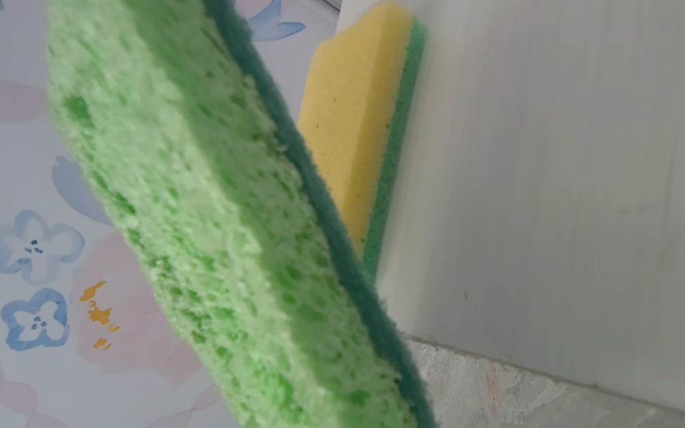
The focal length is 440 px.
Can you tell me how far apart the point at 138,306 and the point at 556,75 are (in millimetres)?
550

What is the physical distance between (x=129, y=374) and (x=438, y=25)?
54.1cm

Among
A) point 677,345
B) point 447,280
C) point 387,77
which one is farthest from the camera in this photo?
point 387,77

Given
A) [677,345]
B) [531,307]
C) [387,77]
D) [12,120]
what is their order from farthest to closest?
[12,120] > [387,77] > [531,307] > [677,345]

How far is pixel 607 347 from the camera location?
86 mm

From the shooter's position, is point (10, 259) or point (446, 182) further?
point (10, 259)

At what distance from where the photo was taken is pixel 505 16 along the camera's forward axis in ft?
0.49

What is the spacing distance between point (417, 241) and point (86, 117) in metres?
0.10

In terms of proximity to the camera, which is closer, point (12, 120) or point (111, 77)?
point (111, 77)

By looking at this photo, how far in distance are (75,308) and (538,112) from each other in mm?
552

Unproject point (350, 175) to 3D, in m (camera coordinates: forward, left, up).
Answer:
(0.172, -0.004, 0.013)

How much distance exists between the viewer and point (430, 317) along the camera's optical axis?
14.2 centimetres

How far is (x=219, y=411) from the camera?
617 mm

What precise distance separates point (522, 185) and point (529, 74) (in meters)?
0.04

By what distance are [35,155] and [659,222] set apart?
0.57m

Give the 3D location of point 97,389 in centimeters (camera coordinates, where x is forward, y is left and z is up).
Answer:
(54.9, 27.5, -19.2)

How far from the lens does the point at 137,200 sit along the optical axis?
104 mm

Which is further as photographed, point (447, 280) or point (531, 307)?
point (447, 280)

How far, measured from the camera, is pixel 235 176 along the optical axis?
0.07 metres

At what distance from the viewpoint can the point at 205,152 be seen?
0.07 meters

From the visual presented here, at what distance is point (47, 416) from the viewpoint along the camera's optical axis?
0.53 metres

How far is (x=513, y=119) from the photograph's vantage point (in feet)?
0.44

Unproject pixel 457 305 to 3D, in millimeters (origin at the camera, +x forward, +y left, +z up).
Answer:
(132, -36, -27)
